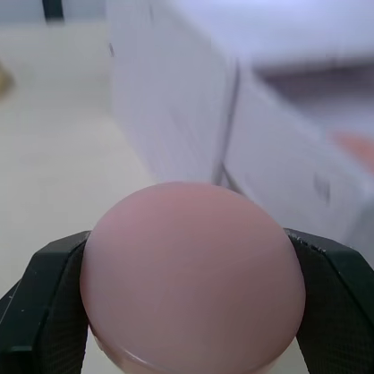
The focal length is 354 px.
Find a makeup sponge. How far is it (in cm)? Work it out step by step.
Pixel: (191, 284)
Edges: (107, 212), (272, 363)
Apparent span = sqrt((272 - 107)^2 + (363 - 212)^2) = 224 px
Real span ≈ 5.3 cm
Depth = focal length * real span / apparent span = 354 * 5.3 / 224 = 8.4 cm
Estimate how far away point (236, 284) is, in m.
0.078
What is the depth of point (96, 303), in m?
0.076
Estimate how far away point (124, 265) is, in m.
0.081
